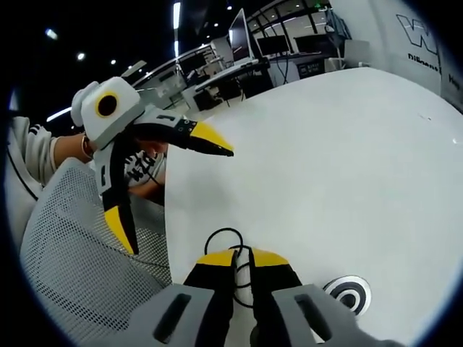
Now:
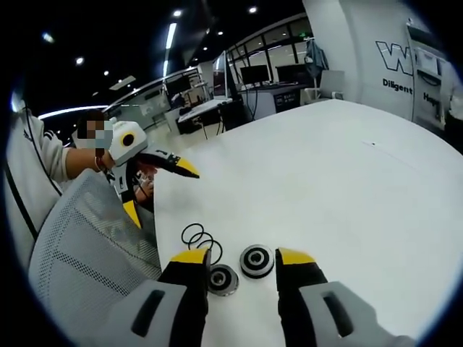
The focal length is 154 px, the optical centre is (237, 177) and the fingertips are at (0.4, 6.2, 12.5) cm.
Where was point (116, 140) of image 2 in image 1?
[88, 108]
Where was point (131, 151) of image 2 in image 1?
[117, 123]
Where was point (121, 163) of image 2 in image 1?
[106, 144]
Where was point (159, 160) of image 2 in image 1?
[163, 130]
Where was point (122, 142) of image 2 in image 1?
[98, 109]
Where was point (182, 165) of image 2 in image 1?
[202, 136]
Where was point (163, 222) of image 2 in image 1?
[176, 220]
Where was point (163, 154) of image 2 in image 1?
[169, 120]
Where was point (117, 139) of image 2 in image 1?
[89, 107]
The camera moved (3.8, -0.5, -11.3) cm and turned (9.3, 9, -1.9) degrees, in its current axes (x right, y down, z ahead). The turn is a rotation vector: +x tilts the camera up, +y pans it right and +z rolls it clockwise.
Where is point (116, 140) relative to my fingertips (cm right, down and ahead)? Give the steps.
Match in image 1: (88, 108)
Lens distortion: too large to triangulate
Depth ≈ 19.1 cm
Right of the camera ≈ -20.1 cm
Down from the camera ≈ -6.1 cm
Offset = (right, down, depth) − fingertips = (-20.1, -6.1, 19.1) − (0.4, 6.2, 12.5) = (-20.5, -12.3, 6.6) cm
Would the fingertips close on that exact spot? no
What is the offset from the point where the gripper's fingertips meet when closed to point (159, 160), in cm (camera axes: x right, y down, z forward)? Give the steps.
Match in image 1: (163, 130)
Lens distortion: too large to triangulate
Depth ≈ 26.1 cm
Right of the camera ≈ -14.7 cm
Down from the camera ≈ -3.3 cm
Offset = (right, down, depth) − fingertips = (-14.7, -3.3, 26.1) − (0.4, 6.2, 12.5) = (-15.1, -9.5, 13.6) cm
Would the fingertips close on that exact spot? no
